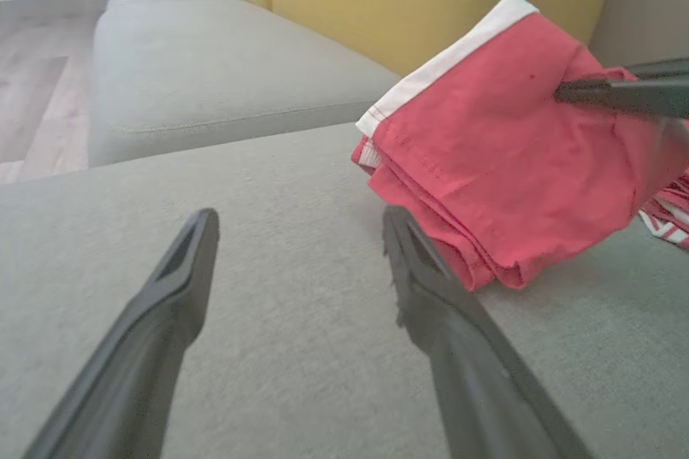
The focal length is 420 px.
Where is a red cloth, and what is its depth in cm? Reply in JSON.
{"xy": [523, 173], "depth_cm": 25.3}
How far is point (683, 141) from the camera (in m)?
0.230
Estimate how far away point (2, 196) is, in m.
0.374
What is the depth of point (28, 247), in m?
0.297
